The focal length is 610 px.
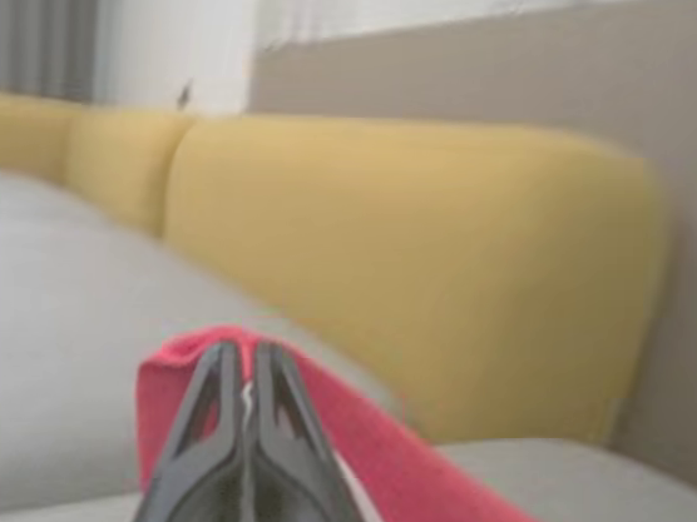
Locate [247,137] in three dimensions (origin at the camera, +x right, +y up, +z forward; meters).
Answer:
(-0.212, 0.260, 1.296)

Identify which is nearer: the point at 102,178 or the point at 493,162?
the point at 493,162

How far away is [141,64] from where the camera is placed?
2.753 metres

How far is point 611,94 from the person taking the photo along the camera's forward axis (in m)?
0.994

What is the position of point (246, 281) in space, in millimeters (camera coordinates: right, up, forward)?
(-204, -40, 1219)

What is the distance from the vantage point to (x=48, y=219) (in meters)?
1.432

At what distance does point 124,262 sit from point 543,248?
711mm

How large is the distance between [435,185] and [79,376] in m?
0.505

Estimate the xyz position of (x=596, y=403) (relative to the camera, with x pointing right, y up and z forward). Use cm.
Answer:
(32.7, -19.3, 86.7)

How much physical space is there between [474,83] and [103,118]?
1.381 m

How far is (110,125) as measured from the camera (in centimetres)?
196.5

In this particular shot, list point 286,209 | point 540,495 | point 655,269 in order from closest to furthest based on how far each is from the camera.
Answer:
point 540,495 < point 655,269 < point 286,209

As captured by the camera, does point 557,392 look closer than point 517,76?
Yes

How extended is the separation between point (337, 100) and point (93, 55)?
2.458 m

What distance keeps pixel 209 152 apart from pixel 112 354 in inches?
32.79

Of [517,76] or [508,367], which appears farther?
[517,76]

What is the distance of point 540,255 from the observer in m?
0.743

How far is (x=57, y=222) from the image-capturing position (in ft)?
4.601

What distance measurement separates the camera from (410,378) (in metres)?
0.827

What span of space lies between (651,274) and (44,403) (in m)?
0.757

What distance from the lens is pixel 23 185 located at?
192.5cm

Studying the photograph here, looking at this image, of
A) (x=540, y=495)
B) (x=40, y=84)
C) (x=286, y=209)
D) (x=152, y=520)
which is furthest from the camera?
(x=40, y=84)

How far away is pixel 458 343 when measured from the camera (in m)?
0.776
